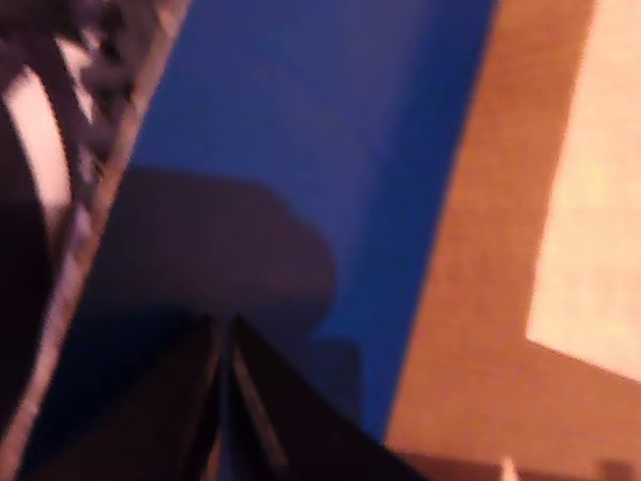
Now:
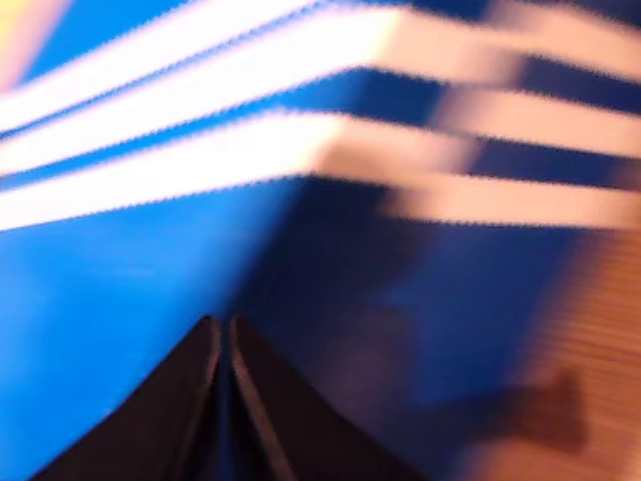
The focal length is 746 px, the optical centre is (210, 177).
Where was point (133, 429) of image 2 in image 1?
on the gripper
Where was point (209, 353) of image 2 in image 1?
on the gripper
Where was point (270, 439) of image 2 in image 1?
on the gripper
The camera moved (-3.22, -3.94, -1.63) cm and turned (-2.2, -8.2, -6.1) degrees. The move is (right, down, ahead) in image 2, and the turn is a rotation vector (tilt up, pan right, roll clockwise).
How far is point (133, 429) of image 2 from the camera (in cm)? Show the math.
In image 1: it moves with the camera, so can't triangulate
Estimated depth: about 9.1 cm
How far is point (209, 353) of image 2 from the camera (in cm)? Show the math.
In image 1: it moves with the camera, so can't triangulate
Estimated depth: about 11.3 cm
